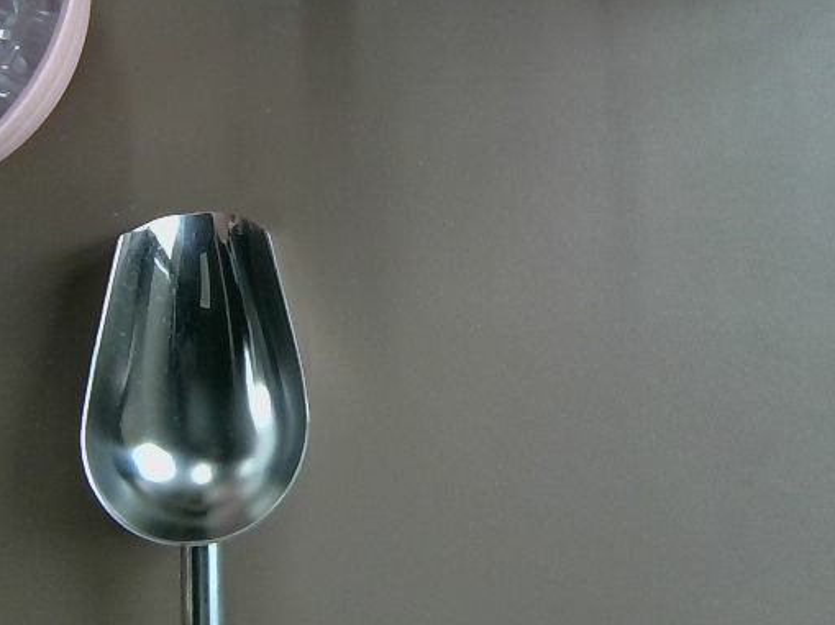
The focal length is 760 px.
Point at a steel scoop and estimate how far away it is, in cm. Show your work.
Pixel: (194, 425)
Opposite edges: (84, 404), (303, 444)
Span in pixels = √((303 − 84)² + (444 − 404)²) = 223 px
Physical span ≈ 9.7 cm
Depth = focal length × physical span / span in pixels = 760 × 9.7 / 223 = 33.1 cm
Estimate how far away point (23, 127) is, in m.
0.293
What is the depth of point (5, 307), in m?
0.363
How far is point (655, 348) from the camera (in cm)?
37.2
